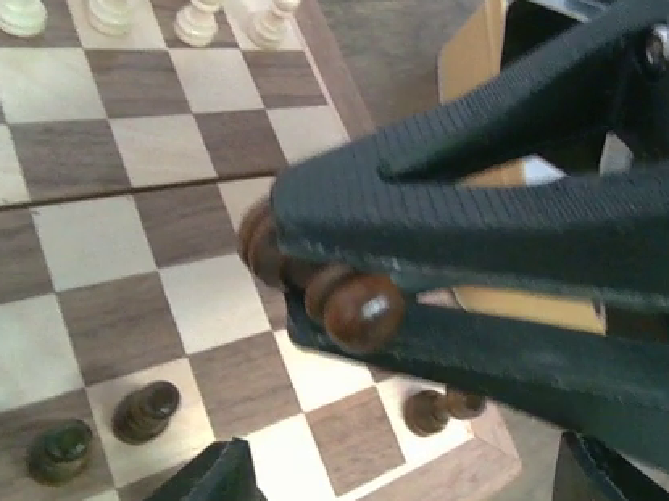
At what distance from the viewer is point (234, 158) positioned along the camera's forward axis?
0.243 metres

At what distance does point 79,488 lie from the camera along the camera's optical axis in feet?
0.585

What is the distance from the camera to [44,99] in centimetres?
22.0

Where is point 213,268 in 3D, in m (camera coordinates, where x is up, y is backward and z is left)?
(-0.006, -0.222, 0.041)

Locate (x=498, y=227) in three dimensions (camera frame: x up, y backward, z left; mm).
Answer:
(3, -74, -20)

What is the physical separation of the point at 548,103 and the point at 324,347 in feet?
0.172

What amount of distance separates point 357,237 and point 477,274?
16mm

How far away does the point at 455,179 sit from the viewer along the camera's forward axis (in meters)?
0.096

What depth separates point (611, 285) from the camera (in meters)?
0.073

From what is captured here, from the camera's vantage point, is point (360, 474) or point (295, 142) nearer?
point (360, 474)

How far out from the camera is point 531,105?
96mm

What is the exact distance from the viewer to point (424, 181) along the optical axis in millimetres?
93

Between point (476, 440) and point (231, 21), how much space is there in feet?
0.655

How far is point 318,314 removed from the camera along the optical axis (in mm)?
87

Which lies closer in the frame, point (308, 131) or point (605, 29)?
point (605, 29)

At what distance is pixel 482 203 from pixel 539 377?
0.091 feet

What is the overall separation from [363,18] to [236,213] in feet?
0.569

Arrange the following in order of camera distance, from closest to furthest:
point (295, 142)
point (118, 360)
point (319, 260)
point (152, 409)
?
1. point (319, 260)
2. point (152, 409)
3. point (118, 360)
4. point (295, 142)

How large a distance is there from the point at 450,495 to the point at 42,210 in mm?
168

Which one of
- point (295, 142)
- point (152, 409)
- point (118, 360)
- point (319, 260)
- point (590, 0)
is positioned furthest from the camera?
point (295, 142)

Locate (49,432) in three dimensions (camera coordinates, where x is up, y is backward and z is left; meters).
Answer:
(-0.045, -0.165, 0.070)

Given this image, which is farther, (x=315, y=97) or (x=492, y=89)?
(x=315, y=97)

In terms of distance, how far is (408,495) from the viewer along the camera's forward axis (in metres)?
0.219
